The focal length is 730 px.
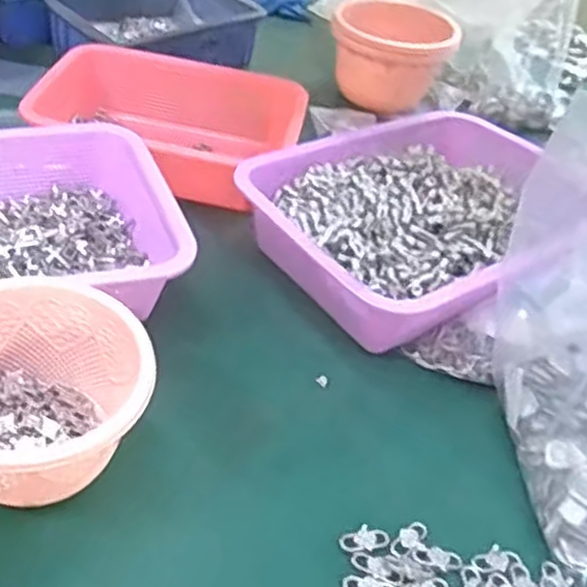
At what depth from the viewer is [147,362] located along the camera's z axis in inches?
17.10

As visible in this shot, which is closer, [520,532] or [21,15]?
[520,532]

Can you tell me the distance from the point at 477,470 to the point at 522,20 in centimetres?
67.1

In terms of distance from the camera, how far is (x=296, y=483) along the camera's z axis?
49.4 cm

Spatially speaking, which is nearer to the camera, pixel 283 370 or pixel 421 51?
pixel 283 370

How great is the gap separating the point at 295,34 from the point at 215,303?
0.681 metres

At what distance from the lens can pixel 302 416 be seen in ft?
1.778

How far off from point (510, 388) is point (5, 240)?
16.10 inches

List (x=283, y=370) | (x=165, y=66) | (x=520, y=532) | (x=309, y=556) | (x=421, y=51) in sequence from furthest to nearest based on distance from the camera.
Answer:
(x=421, y=51), (x=165, y=66), (x=283, y=370), (x=520, y=532), (x=309, y=556)

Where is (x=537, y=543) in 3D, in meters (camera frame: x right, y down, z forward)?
(0.155, 0.163, 0.503)

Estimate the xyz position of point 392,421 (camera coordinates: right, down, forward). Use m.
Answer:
(0.071, 0.095, 0.557)

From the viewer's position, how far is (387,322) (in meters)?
0.563

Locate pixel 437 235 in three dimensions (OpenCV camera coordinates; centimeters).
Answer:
(11.7, -4.8, 63.6)

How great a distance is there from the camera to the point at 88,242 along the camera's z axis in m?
0.605

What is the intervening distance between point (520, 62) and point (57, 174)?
648 mm

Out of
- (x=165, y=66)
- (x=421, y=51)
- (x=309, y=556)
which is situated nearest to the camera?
(x=309, y=556)

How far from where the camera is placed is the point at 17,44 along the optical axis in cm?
93.8

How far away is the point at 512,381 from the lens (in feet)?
1.836

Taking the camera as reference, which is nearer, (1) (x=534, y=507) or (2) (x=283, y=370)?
(1) (x=534, y=507)

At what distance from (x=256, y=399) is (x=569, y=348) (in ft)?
0.802

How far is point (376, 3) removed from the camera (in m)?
0.948

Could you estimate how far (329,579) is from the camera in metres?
0.448

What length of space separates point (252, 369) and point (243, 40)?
1.833 ft
